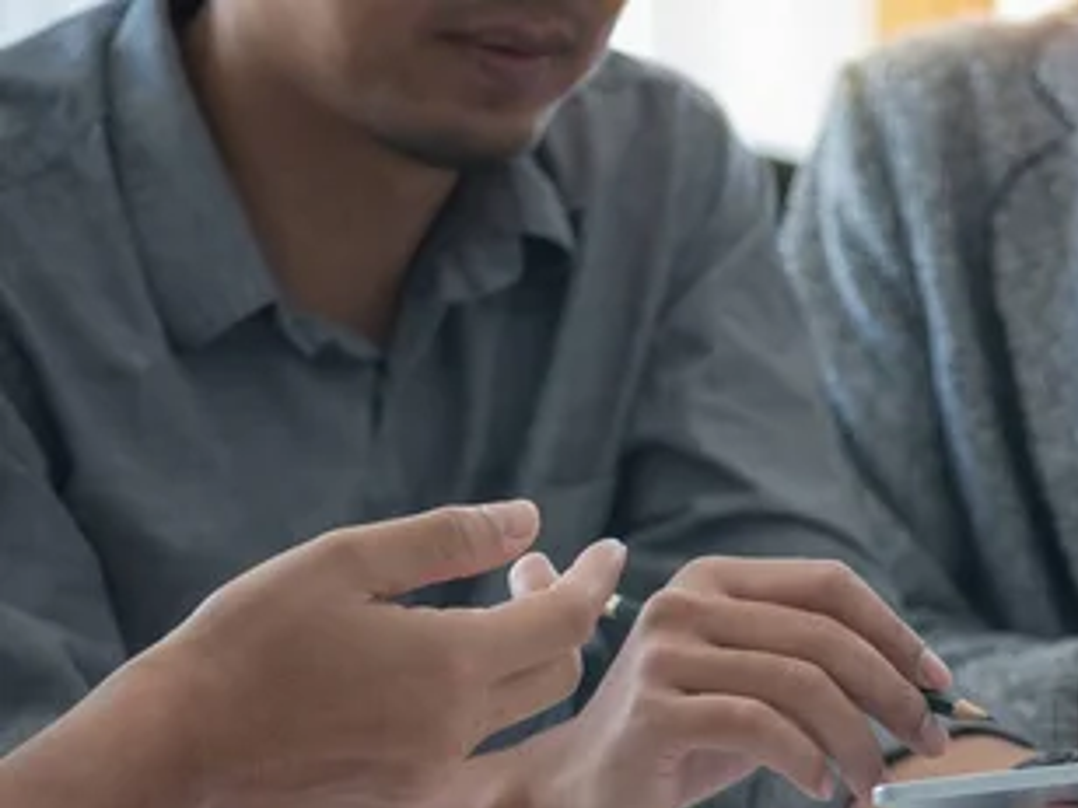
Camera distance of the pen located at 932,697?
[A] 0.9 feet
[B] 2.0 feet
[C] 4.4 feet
C

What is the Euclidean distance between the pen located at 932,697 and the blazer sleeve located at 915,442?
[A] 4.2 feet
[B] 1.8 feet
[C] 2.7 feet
B

